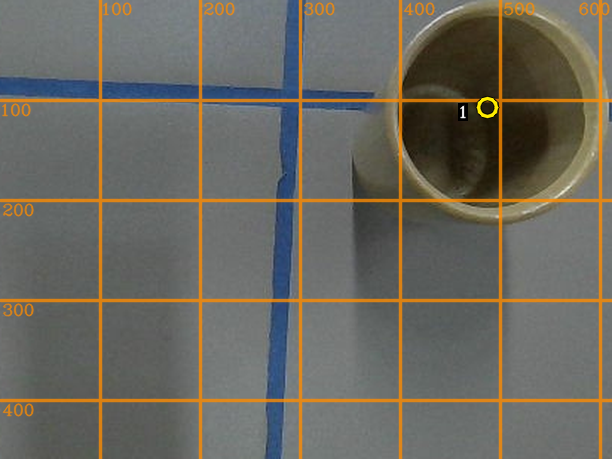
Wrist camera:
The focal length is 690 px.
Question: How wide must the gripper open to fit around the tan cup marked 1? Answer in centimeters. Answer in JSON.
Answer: {"estimate_cm": 8.2}

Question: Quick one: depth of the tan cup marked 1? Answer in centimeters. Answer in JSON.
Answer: {"estimate_cm": 36.5}

